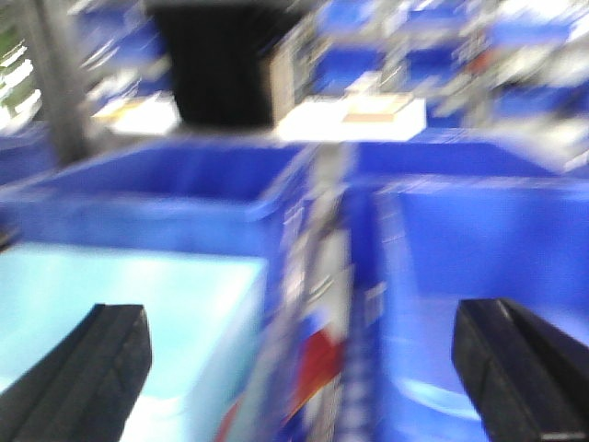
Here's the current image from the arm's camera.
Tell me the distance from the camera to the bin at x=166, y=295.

448 millimeters

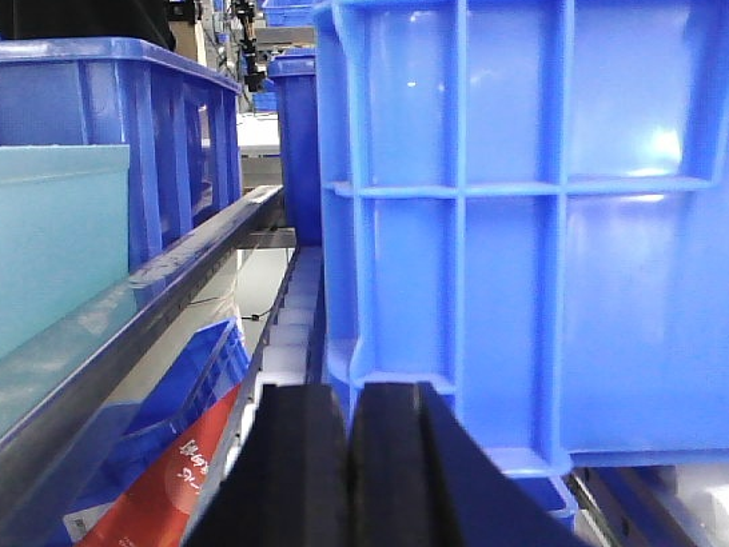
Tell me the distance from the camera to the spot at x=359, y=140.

199 millimeters

